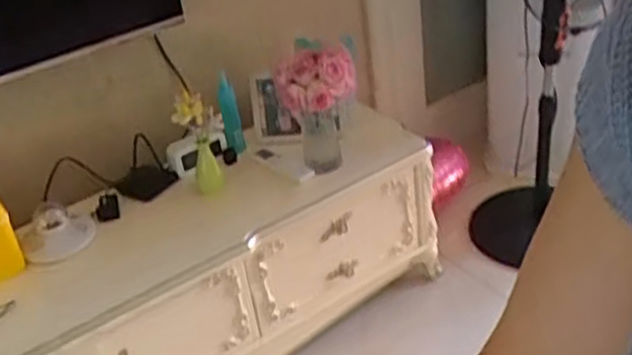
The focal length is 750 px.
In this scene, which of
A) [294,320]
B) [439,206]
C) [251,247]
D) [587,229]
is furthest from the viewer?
[439,206]

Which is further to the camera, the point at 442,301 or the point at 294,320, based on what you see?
the point at 442,301

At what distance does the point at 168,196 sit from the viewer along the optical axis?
1.708 m

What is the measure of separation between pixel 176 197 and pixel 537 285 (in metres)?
1.407

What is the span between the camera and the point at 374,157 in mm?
1753

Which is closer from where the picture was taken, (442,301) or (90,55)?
(90,55)

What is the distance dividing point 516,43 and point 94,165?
4.388 feet

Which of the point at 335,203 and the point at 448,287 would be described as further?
the point at 448,287

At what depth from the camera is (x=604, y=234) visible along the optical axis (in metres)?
0.347

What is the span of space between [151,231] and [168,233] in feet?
0.129

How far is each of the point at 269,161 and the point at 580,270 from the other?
1492 mm

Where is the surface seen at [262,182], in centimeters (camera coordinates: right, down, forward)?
(-12.9, 1.2, 180.4)

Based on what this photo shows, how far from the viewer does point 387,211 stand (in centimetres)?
179.4

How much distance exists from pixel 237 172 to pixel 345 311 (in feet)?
1.422

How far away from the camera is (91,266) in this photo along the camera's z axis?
5.117 ft

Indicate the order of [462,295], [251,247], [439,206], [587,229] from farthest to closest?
[439,206] → [462,295] → [251,247] → [587,229]

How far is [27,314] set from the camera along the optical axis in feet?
4.681

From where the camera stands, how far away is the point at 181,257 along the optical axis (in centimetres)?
166.4

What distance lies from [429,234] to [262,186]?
45.7 centimetres

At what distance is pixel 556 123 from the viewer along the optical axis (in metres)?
2.079

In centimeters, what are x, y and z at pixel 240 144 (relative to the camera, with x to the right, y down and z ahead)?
(-19.2, -8.4, 189.4)

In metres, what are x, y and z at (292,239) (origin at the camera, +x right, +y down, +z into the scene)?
(-0.051, 0.135, 1.637)

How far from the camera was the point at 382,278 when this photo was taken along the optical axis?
6.170ft
